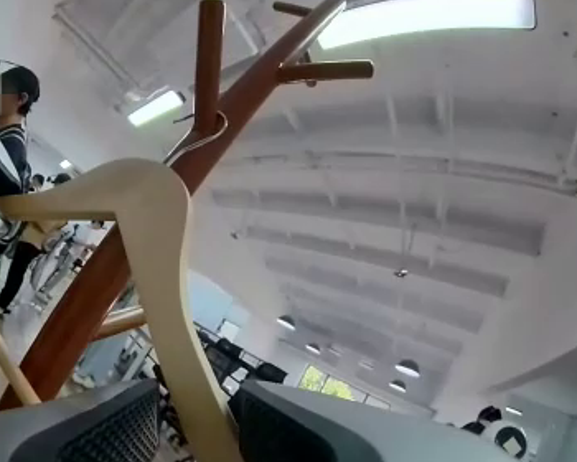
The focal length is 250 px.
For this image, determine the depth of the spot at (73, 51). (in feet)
The depth is 6.5 ft.

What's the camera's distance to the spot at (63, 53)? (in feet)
Looks like 6.3 ft.

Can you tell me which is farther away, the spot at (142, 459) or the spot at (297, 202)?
Farther: the spot at (297, 202)

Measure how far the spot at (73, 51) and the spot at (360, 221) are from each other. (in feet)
Around 14.2 ft.

